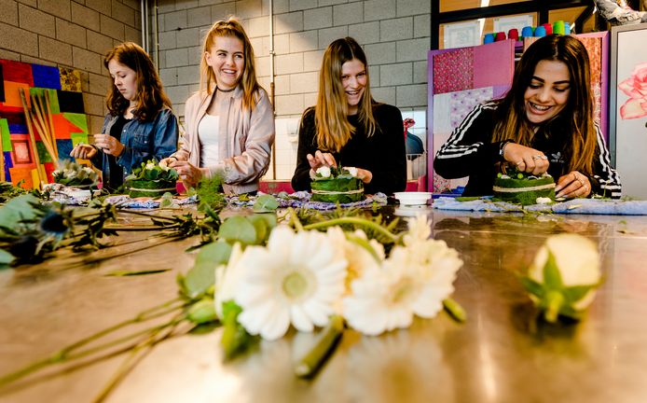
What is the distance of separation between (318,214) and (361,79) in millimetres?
1690

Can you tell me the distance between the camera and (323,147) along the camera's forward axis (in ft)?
7.01

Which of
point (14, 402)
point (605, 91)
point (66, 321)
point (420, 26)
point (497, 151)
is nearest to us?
point (14, 402)

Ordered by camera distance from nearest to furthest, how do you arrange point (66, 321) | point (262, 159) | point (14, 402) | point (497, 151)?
point (14, 402) → point (66, 321) → point (497, 151) → point (262, 159)

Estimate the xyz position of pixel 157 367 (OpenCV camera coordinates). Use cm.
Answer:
(-10, 10, 25)

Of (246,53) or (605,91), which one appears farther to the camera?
(605,91)

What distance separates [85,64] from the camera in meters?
3.77

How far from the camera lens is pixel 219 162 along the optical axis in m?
2.11

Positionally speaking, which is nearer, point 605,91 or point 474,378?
point 474,378

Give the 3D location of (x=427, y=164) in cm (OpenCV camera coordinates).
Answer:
(83, -29, 336)

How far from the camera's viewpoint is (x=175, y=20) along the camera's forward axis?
4.43 m

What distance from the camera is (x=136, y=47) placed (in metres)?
2.38

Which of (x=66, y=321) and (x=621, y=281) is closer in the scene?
(x=66, y=321)

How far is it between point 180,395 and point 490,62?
330cm

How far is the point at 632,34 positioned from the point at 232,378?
3545mm

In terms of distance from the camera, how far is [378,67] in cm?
369

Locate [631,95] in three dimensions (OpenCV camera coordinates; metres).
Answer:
(2.07, -0.71, 2.83)

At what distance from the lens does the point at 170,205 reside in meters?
1.36

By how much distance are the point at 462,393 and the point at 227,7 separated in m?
4.62

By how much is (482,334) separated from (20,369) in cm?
30

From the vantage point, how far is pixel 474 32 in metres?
3.51

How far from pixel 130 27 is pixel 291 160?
2242 millimetres

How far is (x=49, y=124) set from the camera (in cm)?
333
